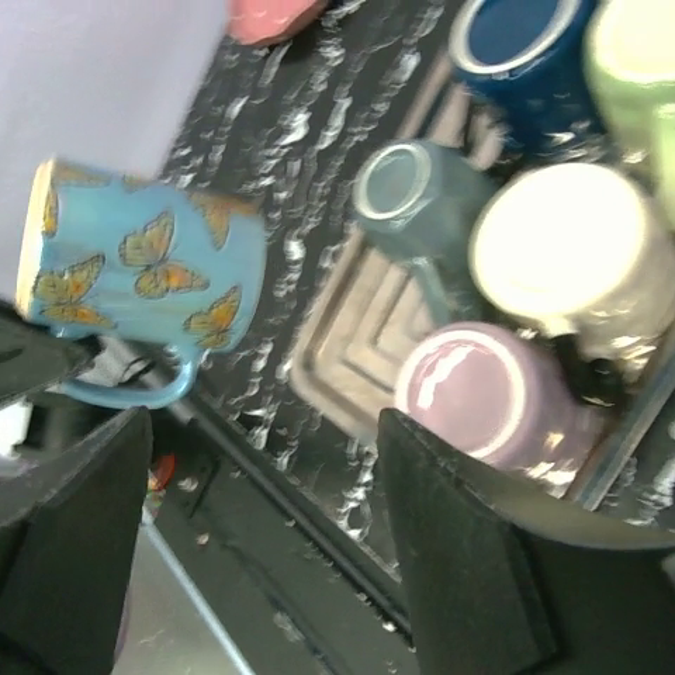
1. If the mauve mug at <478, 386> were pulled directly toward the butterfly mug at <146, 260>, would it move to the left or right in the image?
left
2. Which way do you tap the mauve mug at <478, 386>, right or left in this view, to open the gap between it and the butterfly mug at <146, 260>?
right
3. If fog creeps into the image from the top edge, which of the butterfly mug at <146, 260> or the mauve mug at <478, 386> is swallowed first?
the butterfly mug
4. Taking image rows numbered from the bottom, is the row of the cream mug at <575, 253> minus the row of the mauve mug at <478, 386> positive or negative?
positive
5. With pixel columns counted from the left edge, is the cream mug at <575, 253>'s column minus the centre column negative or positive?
positive
